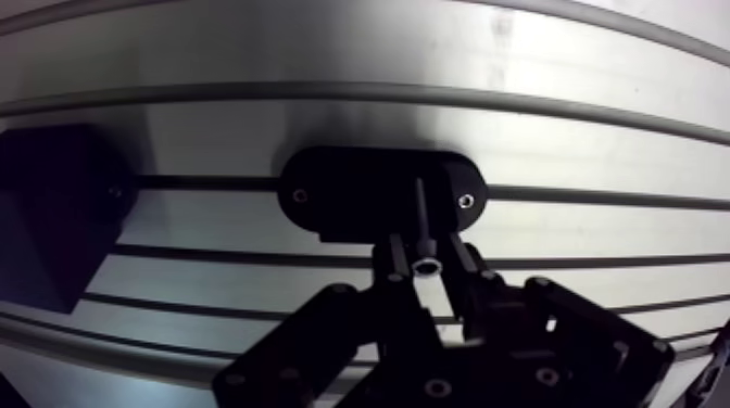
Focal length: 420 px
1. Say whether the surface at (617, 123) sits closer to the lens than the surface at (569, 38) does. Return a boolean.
false
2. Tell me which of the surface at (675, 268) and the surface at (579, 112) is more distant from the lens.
In terms of distance to the camera, between the surface at (675, 268) and the surface at (579, 112) the larger belongs to the surface at (675, 268).
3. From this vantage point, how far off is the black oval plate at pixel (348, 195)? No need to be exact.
Along the camera's viewing axis, the black oval plate at pixel (348, 195) is 0.20 m out.
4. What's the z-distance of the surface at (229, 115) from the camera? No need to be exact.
From the lens, the surface at (229, 115) is about 0.19 m away.
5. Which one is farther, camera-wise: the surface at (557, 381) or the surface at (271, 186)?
Between the surface at (557, 381) and the surface at (271, 186), the one lying at greater depth is the surface at (271, 186).
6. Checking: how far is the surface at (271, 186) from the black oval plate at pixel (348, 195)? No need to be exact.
The black oval plate at pixel (348, 195) lies at a distance from the surface at (271, 186) of about 0.04 m.
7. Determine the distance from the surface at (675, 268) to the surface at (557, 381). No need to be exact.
A string stretched from the surface at (675, 268) to the surface at (557, 381) would measure 0.26 m.
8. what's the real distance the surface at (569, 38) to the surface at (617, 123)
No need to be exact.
In the real scene, the surface at (569, 38) and the surface at (617, 123) are separated by 0.06 m, point to point.
